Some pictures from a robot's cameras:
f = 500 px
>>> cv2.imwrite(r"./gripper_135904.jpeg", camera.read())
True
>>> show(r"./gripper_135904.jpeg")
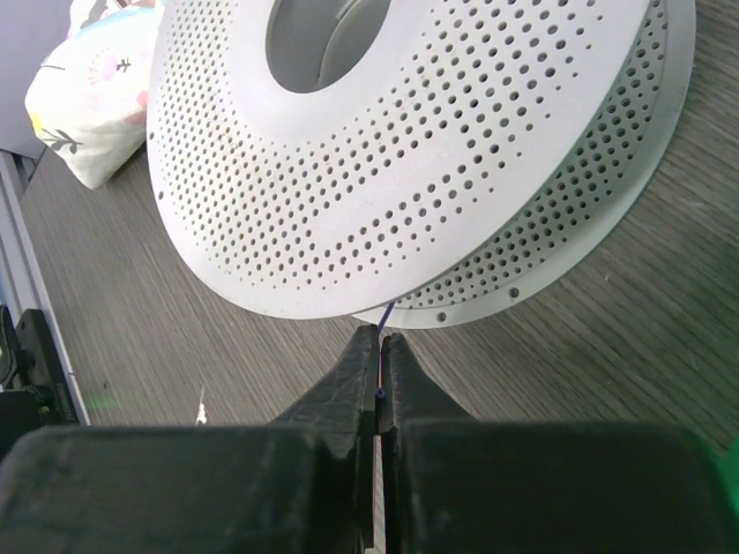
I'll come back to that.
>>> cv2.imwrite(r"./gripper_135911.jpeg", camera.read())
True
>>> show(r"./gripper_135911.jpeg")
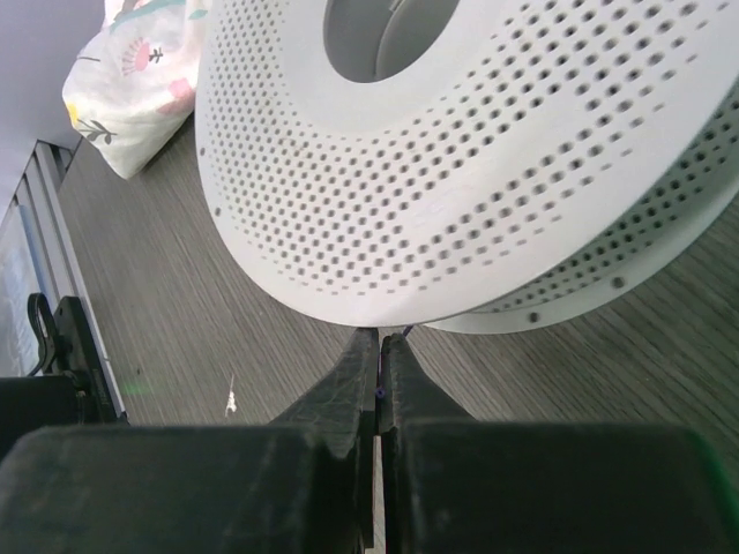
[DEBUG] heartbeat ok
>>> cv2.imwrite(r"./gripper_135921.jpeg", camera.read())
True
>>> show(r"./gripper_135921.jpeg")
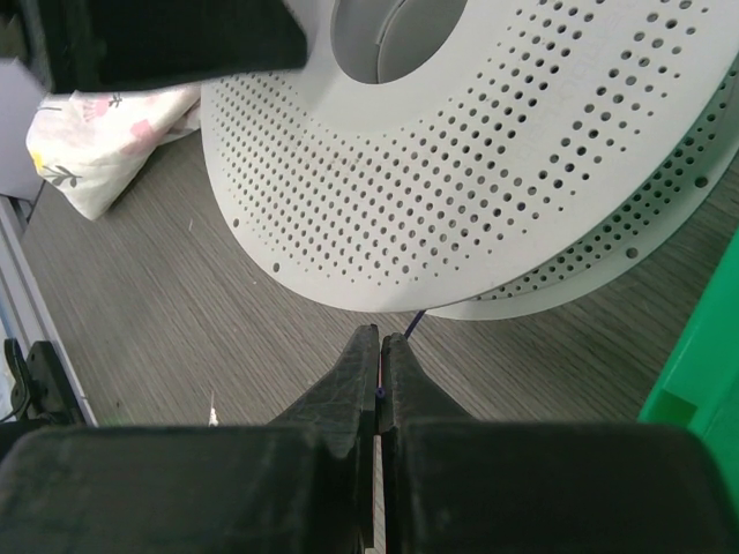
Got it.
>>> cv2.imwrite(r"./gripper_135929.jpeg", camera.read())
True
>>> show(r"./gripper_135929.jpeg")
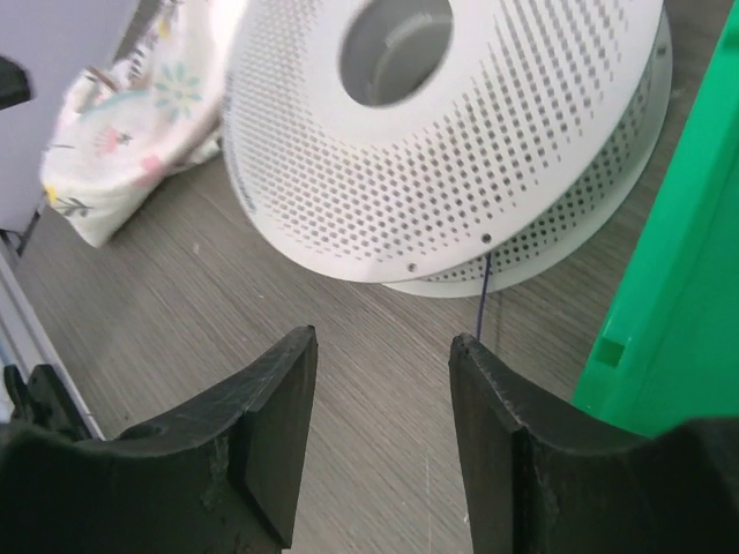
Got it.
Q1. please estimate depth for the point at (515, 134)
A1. 17.0 centimeters

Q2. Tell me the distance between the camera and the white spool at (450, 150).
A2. 18.3 centimeters

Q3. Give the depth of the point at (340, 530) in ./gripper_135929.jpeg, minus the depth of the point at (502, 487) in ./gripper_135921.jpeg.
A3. 23.3 centimeters

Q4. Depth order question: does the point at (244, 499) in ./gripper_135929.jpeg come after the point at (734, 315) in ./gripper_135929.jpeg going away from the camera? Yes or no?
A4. no

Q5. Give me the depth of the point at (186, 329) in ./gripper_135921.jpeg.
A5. 31.5 centimeters

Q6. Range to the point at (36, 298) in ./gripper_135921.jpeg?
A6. 45.6 centimeters

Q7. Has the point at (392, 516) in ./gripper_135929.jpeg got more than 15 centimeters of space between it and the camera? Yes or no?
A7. yes

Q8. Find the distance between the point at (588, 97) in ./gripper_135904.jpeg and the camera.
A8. 10.5 centimeters

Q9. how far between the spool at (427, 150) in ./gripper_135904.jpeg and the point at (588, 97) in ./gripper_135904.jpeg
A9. 3.9 centimeters

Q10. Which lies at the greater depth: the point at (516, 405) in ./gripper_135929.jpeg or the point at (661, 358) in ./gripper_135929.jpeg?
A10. the point at (661, 358) in ./gripper_135929.jpeg

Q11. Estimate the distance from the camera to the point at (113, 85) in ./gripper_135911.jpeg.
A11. 31.1 centimeters

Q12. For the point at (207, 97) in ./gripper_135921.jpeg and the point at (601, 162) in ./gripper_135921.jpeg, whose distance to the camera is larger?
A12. the point at (207, 97) in ./gripper_135921.jpeg

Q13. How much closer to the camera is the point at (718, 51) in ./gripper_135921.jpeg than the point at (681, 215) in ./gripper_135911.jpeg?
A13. 4.6 centimeters

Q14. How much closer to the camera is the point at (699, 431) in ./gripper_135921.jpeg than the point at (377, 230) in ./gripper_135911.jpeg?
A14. 4.8 centimeters

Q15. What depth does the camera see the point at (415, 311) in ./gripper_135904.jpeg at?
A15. 19.9 centimeters

